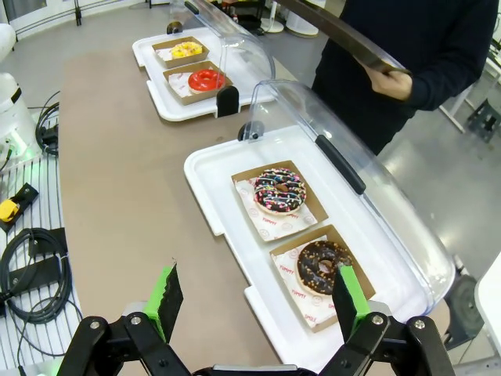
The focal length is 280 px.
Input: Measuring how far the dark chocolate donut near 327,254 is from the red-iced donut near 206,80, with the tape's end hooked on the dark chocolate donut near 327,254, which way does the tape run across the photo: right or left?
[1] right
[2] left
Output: [2]
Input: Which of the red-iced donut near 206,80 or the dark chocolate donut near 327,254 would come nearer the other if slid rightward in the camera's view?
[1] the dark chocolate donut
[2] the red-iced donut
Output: [2]
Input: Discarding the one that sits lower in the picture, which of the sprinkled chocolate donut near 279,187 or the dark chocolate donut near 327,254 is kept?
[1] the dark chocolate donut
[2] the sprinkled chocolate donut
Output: [2]
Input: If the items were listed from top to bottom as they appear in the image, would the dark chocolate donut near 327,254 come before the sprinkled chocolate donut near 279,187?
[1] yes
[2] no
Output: [2]
